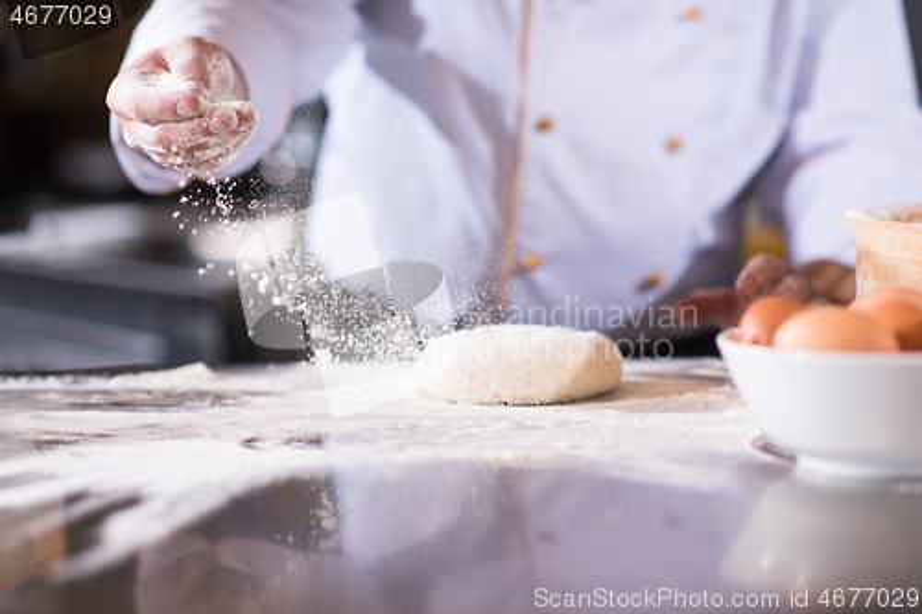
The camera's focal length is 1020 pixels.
The direct distance between the ball of pizza dough located at <519, 366> and the brown egg located at <834, 332> works out to 24.9 centimeters.
Comparing how far the brown egg located at <834, 332> and the ball of pizza dough located at <519, 366> are from the camera, the nearer is the brown egg.
Along its longest axis, the brown egg located at <834, 332> measures 5.8 centimeters.
The longest measurement of the ball of pizza dough located at <519, 366> is around 14.3 centimeters.
